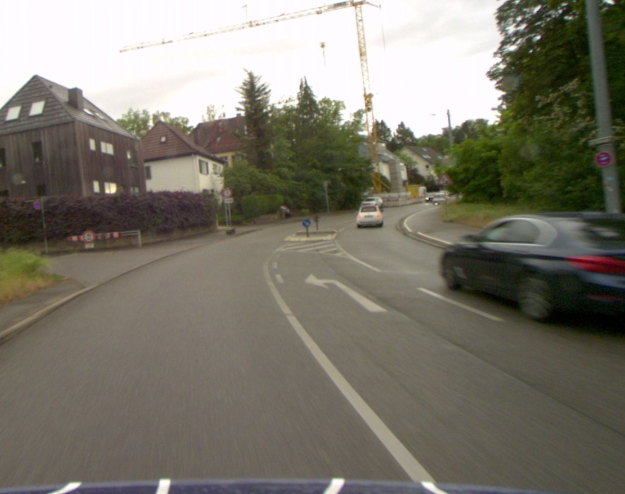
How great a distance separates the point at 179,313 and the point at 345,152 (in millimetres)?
58497

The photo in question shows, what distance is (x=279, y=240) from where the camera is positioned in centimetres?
2716

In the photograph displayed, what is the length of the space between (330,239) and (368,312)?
1741cm

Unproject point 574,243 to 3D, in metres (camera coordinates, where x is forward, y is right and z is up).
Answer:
(7.86, 3.18, 0.07)

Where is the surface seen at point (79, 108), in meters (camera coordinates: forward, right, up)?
(31.97, -15.86, 9.47)

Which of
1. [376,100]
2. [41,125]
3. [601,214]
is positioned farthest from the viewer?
[376,100]

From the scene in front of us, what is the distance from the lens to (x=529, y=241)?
338 inches

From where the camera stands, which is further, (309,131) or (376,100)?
(376,100)

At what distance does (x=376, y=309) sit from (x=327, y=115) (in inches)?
2487

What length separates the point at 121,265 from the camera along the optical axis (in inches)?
640

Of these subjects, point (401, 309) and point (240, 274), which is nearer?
point (401, 309)

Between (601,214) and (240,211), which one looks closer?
(601,214)

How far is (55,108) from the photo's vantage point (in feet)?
97.9

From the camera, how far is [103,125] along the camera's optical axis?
33248 millimetres

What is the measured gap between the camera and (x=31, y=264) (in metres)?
12.1

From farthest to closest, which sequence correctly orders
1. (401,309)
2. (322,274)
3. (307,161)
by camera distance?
(307,161) > (322,274) > (401,309)

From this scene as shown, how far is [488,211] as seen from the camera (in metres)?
31.5

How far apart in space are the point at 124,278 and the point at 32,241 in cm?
1456

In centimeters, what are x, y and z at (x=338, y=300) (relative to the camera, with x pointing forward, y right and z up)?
(1006, 37, -99)

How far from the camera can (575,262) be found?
287 inches

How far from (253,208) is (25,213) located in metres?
25.9

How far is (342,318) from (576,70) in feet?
88.6

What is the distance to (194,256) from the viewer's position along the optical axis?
759 inches
